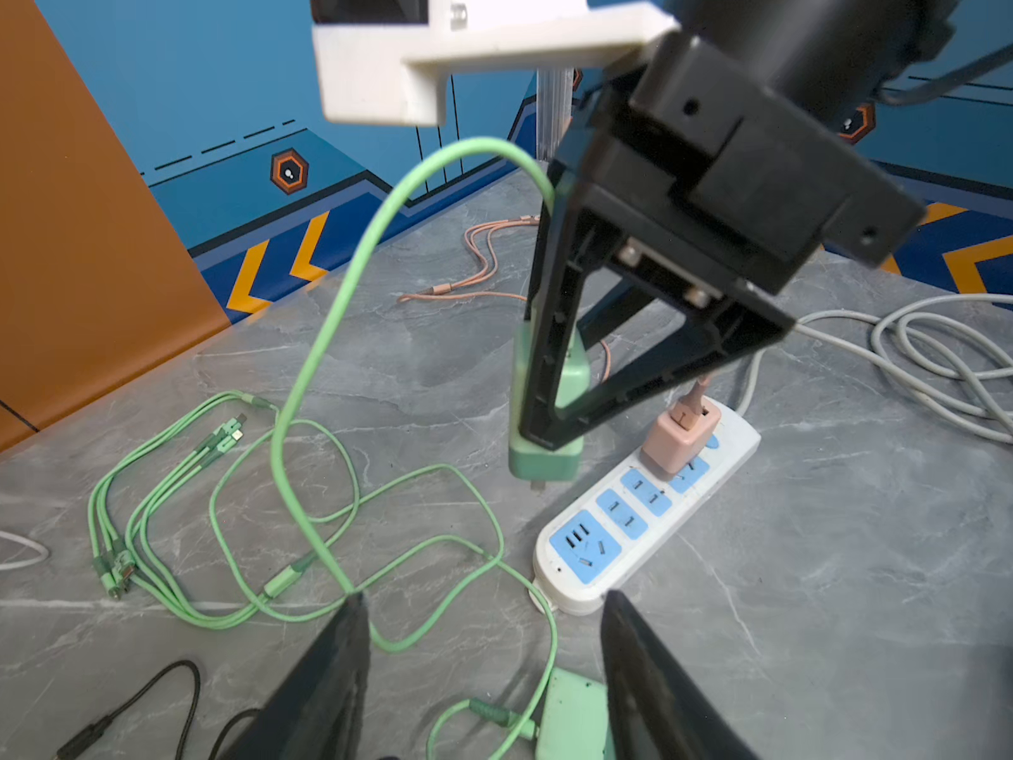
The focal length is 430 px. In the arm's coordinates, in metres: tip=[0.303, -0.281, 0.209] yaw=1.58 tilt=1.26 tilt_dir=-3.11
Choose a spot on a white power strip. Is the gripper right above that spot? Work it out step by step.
White power strip: pixel (599, 539)
Where the gripper would land: (507, 736)
Gap right in the image ≈ 0.062 m
Gap up in the image ≈ 0.091 m
Image right, in the arm's axes = (cos(yaw), sin(yaw)) = (cos(1.58), sin(1.58)) = (-0.009, 1.000)
Image up, in the arm's axes = (-sin(yaw), cos(yaw)) = (-1.000, -0.009)
Move = gap right * image right + gap up * image up = 0.062 * (-0.009, 1.000) + 0.091 * (-1.000, -0.009) = (-0.092, 0.061) m
New position = tip + move = (0.303, -0.281) + (-0.092, 0.061) = (0.211, -0.220) m
Distance to move = sqrt((-0.092)^2 + 0.061^2) = 0.110 m
Lined up (within 0.02 m)? 0.110 >= 0.02, so no
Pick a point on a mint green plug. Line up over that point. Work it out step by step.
Mint green plug: pixel (536, 463)
Where the gripper would land: (507, 736)
Gap right in the image ≈ 0.016 m
Gap up in the image ≈ 0.058 m
Image right, in the arm's axes = (cos(yaw), sin(yaw)) = (cos(1.58), sin(1.58)) = (-0.009, 1.000)
Image up, in the arm's axes = (-sin(yaw), cos(yaw)) = (-1.000, -0.009)
Move = gap right * image right + gap up * image up = 0.016 * (-0.009, 1.000) + 0.058 * (-1.000, -0.009) = (-0.058, 0.015) m
New position = tip + move = (0.303, -0.281) + (-0.058, 0.015) = (0.245, -0.266) m
Distance to move = sqrt((-0.058)^2 + 0.015^2) = 0.060 m
Lined up to begin with (within 0.02 m)? 0.060 >= 0.02, so no
